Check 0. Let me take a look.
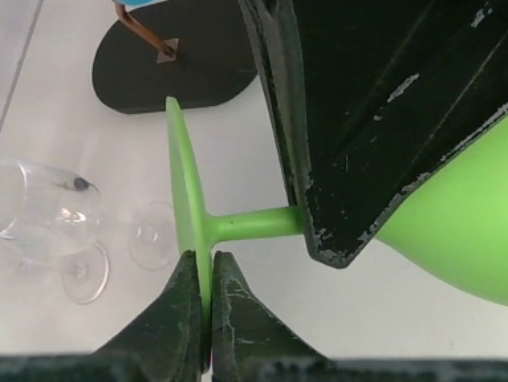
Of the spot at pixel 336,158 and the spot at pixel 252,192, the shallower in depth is the spot at pixel 336,158.
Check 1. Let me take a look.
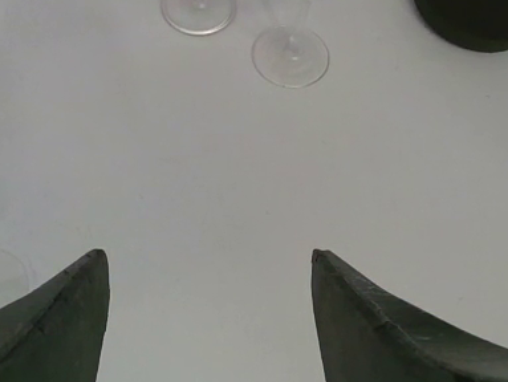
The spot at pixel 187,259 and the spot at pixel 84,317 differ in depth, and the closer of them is the spot at pixel 84,317.
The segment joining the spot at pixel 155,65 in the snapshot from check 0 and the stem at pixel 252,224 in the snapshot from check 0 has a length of 0.436 metres.
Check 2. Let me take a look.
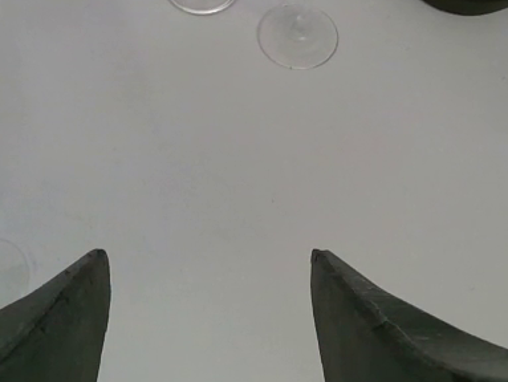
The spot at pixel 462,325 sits 0.372 metres from the camera.
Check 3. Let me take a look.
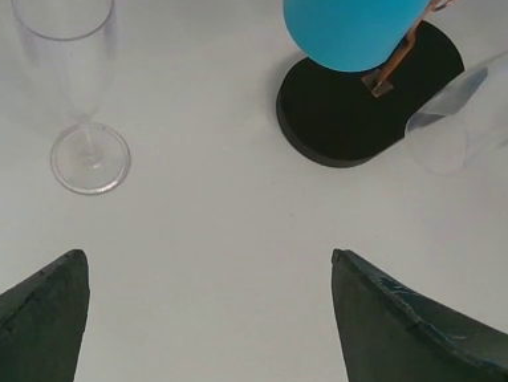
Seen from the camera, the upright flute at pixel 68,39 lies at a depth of 0.258 metres.
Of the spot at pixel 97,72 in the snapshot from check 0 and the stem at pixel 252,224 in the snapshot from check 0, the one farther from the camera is the spot at pixel 97,72 in the snapshot from check 0.
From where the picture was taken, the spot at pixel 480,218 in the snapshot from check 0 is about 0.135 metres away.
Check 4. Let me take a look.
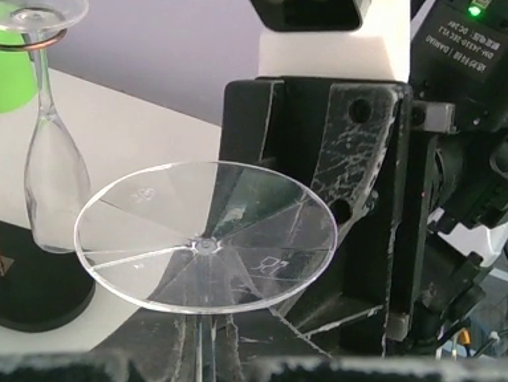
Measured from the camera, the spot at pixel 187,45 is 0.839 metres away.
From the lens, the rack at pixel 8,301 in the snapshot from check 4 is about 0.528 metres away.
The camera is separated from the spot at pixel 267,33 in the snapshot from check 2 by 0.445 metres.
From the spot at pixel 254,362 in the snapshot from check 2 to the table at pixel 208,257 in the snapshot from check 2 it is 0.079 metres.
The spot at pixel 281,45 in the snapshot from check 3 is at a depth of 0.546 metres.
